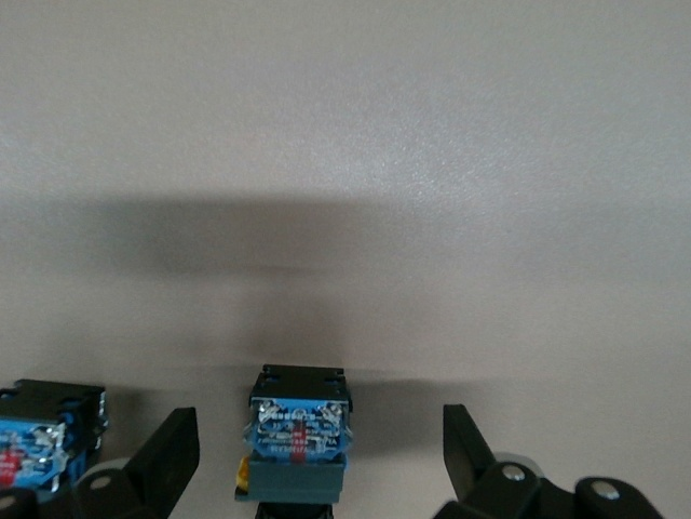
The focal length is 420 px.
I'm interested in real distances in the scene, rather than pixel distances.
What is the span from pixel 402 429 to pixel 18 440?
0.452 ft

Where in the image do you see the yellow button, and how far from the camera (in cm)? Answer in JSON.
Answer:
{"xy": [243, 475], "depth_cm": 14.9}

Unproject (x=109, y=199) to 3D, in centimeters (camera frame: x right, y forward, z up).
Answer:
(-8.9, 15.4, 2.3)

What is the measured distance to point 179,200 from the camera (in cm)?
15.5

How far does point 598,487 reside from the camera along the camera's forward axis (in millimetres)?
96

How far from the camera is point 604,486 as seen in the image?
9.5 centimetres

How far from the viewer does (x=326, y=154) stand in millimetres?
155

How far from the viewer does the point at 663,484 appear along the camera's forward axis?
18.2cm

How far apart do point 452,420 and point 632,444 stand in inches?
4.03

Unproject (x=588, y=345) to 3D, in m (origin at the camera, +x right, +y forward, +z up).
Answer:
(0.099, 0.171, -0.035)

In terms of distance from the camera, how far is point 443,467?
6.95 inches

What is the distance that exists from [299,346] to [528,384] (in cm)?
9.6

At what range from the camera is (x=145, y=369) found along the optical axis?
0.540 ft

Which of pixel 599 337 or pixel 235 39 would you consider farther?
pixel 599 337

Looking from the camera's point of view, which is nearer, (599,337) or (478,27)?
(478,27)

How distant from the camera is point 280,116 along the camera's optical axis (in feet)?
0.50

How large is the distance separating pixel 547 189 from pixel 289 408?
0.13 metres
